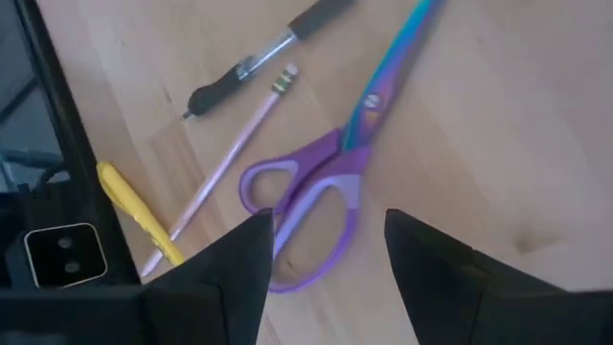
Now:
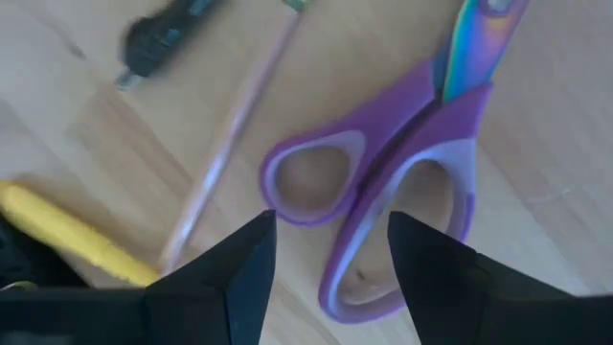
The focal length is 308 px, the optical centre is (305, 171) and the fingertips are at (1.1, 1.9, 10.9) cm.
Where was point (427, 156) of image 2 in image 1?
[331, 182]
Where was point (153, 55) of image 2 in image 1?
[204, 104]
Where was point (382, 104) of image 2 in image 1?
[309, 148]
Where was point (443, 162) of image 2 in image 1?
[339, 188]
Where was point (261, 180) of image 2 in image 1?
[240, 184]
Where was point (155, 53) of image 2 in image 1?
[205, 103]
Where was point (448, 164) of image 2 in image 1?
[342, 189]
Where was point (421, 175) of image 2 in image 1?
[330, 195]
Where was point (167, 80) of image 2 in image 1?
[209, 121]
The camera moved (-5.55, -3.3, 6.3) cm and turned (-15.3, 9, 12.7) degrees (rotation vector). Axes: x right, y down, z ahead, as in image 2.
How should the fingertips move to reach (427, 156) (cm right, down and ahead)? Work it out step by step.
Match in image 1: (331, 182)
Lens distortion: small
With the camera's turn undone = (331, 182) rotated by (15.3, -9, -12.7) degrees = (275, 98)
Disparity in x = 275 - 427 = -152 px
Pixels from centre = 275 - 305 = -30 px
Depth = (focal length × move right - pixels from centre × move ahead) / disparity = (308 × (-5.55) - (-30) × 6.3) / (-152) = (-1709.4 - (-189)) / (-152) = -1520.4 / (-152) = 10.0 cm
Right of the camera = (x - centre x) × depth / focal length = (427 - 305) × 10.0 / 308 = 4.0 cm
Down from the camera = (y - centre y) × depth / focal length = (156 - 171) × 10.0 / 308 = -0.5 cm
Offset = (right, down, depth) - fingertips = (4.0, -0.5, 10.0) - (1.1, 1.9, 10.9) = (2.9, -2.4, -0.9) cm
If I closed now, would that point be between the fingertips? no
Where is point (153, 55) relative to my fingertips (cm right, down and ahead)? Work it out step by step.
Match in image 1: (204, 104)
Lens distortion: small
With the camera's turn undone = (204, 104) rotated by (15.3, -9, -12.7) degrees = (109, 37)
Disparity in x = 109 - 153 = -44 px
Pixels from centre = 109 - 305 = -196 px
Depth = (focal length × move right - pixels from centre × move ahead) / disparity = (308 × (-5.55) - (-196) × 6.3) / (-44) = (-1709.4 - (-1234.8)) / (-44) = -474.6 / (-44) = 10.8 cm
Right of the camera = (x - centre x) × depth / focal length = (153 - 305) × 10.8 / 308 = -5.3 cm
Down from the camera = (y - centre y) × depth / focal length = (55 - 171) × 10.8 / 308 = -4.1 cm
Offset = (right, down, depth) - fingertips = (-5.3, -4.1, 10.8) - (1.1, 1.9, 10.9) = (-6.4, -6.0, -0.1) cm
If I closed now, would that point be between the fingertips? no
